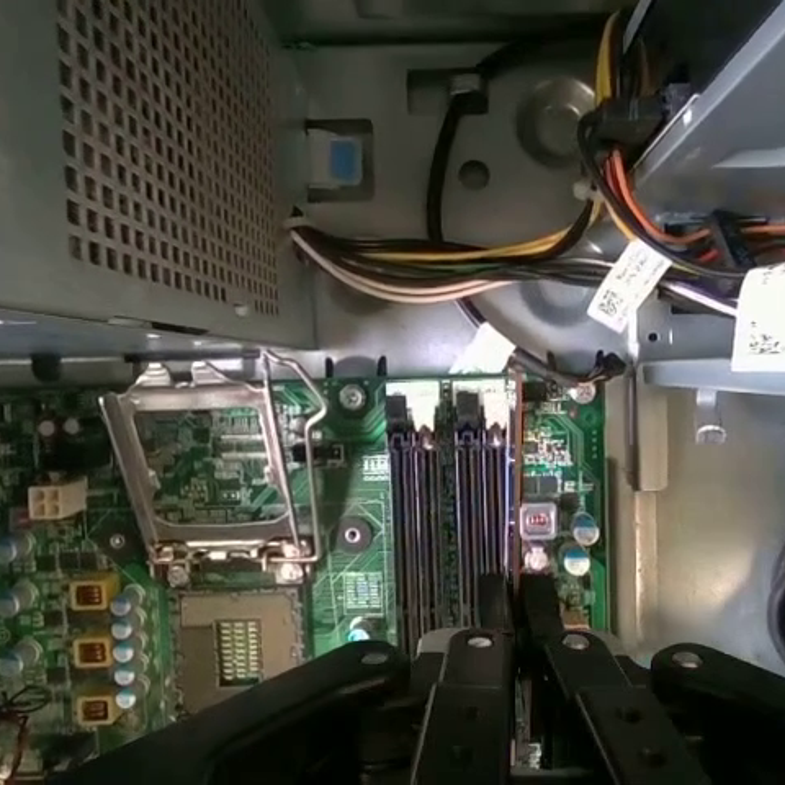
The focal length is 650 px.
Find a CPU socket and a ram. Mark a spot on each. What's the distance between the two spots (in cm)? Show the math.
CPU socket: at (236, 643), depth: about 20.6 cm
Ram: at (509, 488), depth: about 19.9 cm
Gap in the image plane: about 10.1 cm
Depth gap = 20.6 - 19.9 = 0.7 cm
Total distance = sqrt(gap in the image plane^2 + depth gap^2) = sqrt(10.1^2 + 0.7^2) = 10.1 cm
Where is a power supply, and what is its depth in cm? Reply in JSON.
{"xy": [103, 148], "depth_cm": 8.6}
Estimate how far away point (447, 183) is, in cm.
20.9
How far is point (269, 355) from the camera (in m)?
0.175
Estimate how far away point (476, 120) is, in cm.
20.9
